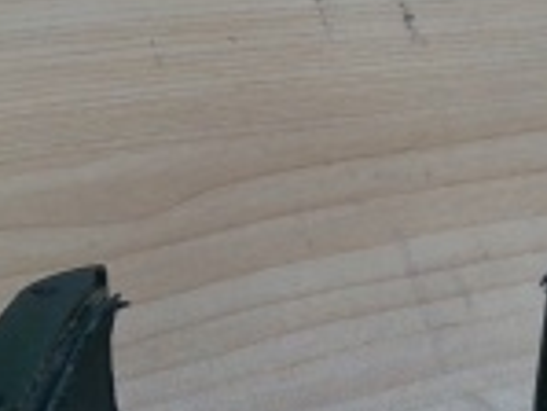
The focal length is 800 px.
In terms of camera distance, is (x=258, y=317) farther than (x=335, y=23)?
No

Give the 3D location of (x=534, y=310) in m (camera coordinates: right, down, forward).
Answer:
(0.051, 0.021, 0.158)

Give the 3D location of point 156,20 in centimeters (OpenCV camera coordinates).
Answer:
(-2.9, -4.6, 20.3)

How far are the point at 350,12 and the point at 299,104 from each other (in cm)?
3.5

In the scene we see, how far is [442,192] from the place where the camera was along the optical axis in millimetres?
175

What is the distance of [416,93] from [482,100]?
16mm

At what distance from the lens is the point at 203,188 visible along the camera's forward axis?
0.171 m

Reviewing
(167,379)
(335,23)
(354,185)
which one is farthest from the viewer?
(335,23)

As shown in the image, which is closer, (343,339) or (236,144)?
(343,339)

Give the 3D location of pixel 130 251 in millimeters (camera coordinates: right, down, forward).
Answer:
(-29, 9, 161)

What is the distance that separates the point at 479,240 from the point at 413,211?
15 mm

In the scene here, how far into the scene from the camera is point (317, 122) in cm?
18.5

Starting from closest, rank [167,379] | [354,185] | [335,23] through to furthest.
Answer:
[167,379] < [354,185] < [335,23]

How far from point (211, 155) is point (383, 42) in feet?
0.185

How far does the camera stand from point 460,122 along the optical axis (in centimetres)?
18.8

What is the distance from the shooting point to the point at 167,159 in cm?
17.5

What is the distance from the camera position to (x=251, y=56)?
19.6 cm

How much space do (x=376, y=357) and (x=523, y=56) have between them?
94 millimetres

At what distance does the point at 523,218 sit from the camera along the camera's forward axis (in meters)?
0.172

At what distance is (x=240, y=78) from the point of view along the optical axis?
7.54 inches

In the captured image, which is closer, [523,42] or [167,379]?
[167,379]

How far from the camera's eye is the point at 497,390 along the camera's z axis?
14.7 cm
